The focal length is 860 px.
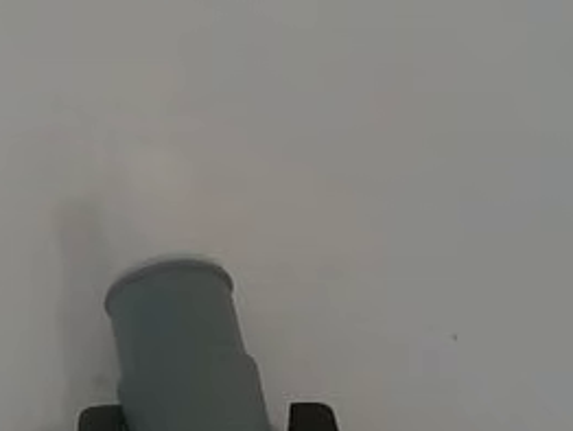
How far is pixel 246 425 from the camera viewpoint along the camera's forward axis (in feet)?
0.506

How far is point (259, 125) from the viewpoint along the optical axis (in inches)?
8.70

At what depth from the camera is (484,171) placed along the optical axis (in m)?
0.212

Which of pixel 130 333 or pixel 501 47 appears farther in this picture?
pixel 501 47

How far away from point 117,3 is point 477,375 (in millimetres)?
143

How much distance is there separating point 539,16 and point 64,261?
13.9 cm

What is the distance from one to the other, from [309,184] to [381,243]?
0.023m

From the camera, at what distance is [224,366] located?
0.161 m

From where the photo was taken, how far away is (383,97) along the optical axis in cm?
22.5

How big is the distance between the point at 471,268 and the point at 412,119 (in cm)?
4.3

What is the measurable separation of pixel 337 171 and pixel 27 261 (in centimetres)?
7.7

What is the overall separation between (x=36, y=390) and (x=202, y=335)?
0.044m

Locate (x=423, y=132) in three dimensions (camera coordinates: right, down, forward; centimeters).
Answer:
(3.2, -1.9, 21.8)

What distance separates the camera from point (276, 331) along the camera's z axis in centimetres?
18.7

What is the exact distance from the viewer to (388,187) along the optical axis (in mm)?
209

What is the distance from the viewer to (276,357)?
184 millimetres

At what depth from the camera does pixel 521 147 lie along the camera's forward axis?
217mm

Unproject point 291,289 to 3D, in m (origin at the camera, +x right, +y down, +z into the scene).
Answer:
(0.001, 0.017, 0.193)

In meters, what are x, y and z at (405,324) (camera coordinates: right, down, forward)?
(0.025, 0.024, 0.189)
